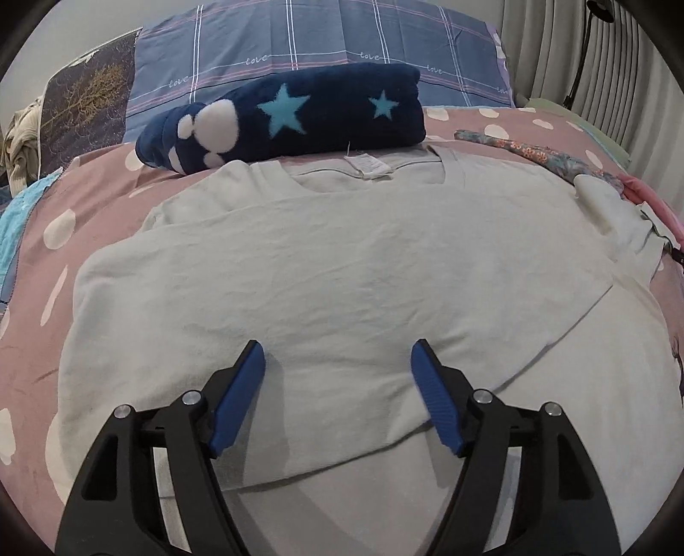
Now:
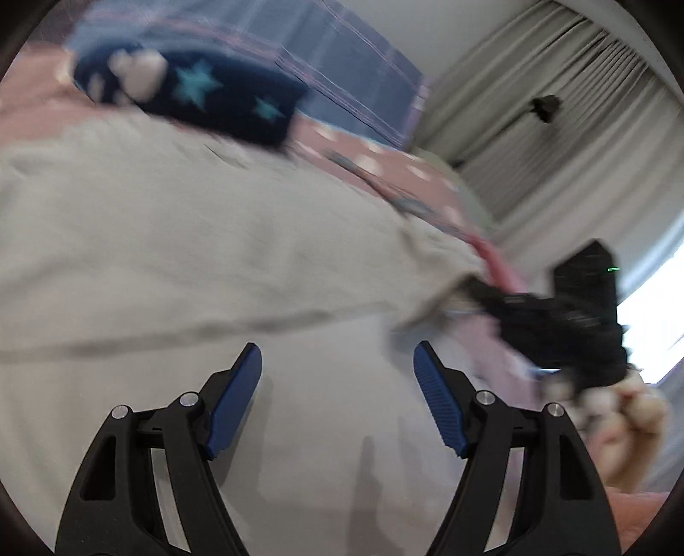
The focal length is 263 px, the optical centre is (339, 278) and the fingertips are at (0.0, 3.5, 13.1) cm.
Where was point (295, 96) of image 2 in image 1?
[412, 81]
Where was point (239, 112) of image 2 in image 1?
[353, 120]
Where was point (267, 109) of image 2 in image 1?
[382, 105]
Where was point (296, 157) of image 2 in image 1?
[433, 147]
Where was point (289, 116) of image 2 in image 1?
[416, 103]
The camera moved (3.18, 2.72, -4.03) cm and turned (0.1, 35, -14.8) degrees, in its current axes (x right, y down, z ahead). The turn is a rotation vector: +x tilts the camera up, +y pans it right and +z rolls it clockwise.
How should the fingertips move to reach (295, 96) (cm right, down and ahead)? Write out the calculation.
Same point in image 1: (412, 81)
Lens distortion: too large to triangulate
Depth by eye ≈ 24.2 cm
Right of the camera ≈ -5.0 cm
Down from the camera ≈ -20.6 cm
Offset = (right, down, depth) - fingertips = (-5.0, -20.6, 24.2) - (0.0, 3.5, 13.1) = (-5.0, -24.1, 11.1) cm
Would the fingertips close on that exact spot? no
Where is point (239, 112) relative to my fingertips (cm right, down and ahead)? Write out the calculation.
Same point in image 1: (353, 120)
Lens distortion: too large to triangulate
Depth by eye ≈ 23.0 cm
Right of the camera ≈ -10.9 cm
Down from the camera ≈ -18.1 cm
Offset = (right, down, depth) - fingertips = (-10.9, -18.1, 23.0) - (0.0, 3.5, 13.1) = (-10.9, -21.6, 9.9) cm
Would the fingertips close on that exact spot? no
